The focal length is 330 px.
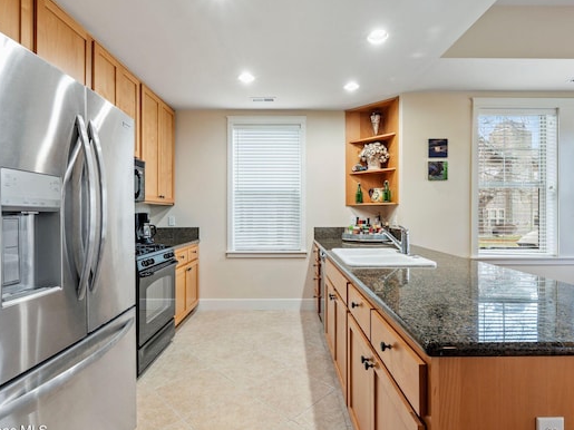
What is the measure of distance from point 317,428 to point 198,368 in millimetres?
1120

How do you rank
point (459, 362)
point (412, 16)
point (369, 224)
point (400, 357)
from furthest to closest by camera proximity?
point (369, 224) > point (412, 16) > point (400, 357) > point (459, 362)

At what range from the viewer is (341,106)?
3897 mm

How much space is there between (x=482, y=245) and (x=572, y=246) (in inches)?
36.0

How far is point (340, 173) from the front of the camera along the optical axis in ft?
13.4

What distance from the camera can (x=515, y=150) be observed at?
3519mm

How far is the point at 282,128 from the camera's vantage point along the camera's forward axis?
4080 mm

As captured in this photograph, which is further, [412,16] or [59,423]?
[412,16]

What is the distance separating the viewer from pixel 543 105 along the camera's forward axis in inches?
137

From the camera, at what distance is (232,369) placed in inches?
100

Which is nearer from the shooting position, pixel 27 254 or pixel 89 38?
pixel 27 254

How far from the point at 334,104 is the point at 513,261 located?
101 inches

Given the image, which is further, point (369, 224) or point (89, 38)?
point (369, 224)

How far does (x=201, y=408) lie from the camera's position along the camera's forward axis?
2.05 meters

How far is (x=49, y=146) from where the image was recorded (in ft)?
3.66

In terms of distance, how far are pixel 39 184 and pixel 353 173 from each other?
334 centimetres

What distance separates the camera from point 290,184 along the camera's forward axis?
4.12 meters

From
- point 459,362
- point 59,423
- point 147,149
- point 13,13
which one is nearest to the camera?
point 459,362

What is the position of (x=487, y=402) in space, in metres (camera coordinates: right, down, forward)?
(0.47, 0.44, 0.76)

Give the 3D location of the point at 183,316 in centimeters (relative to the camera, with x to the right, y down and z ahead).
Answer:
(-109, 108, 348)

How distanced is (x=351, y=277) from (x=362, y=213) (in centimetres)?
255

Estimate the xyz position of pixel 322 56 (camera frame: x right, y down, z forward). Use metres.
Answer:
(0.28, -1.25, 2.60)

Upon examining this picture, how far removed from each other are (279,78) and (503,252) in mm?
2944
